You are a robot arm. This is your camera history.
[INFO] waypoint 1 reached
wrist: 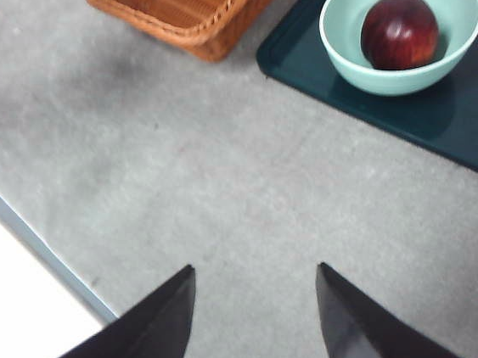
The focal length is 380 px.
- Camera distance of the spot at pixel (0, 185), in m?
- 0.422 meters
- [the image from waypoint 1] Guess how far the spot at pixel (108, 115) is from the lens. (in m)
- 0.424 meters
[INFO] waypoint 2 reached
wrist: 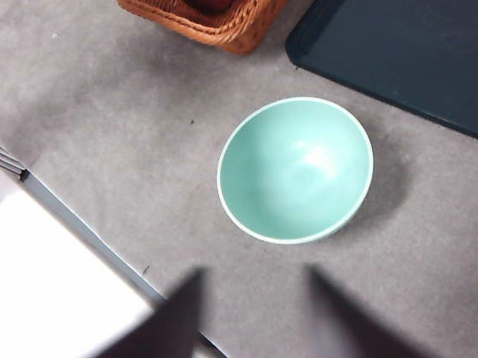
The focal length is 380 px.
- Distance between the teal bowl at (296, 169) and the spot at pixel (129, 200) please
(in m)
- 0.180 meters
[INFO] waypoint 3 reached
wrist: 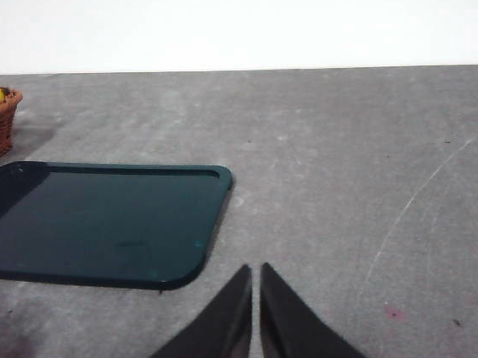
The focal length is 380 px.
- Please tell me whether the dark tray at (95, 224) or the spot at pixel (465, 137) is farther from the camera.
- the spot at pixel (465, 137)
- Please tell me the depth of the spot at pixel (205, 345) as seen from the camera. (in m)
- 0.076 meters
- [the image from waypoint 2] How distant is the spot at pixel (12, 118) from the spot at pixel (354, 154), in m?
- 0.462 meters
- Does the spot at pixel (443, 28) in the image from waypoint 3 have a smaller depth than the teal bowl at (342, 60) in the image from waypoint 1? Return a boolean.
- false
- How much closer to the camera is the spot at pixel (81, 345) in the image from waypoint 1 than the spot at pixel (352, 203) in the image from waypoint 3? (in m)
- 0.266 meters
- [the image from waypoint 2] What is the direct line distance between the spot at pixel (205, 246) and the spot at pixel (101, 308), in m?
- 0.115 meters
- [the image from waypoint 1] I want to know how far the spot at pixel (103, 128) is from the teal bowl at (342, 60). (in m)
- 0.258 meters
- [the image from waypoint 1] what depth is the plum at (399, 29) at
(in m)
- 0.295 meters
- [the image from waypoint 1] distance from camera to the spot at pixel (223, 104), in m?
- 0.385 meters
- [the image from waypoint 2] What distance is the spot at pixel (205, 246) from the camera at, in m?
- 0.351 meters
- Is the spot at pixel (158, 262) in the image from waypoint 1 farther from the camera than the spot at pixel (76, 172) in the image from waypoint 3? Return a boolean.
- false
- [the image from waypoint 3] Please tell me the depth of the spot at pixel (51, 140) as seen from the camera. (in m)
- 0.511 meters
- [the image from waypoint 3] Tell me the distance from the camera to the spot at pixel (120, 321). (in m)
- 0.257 meters
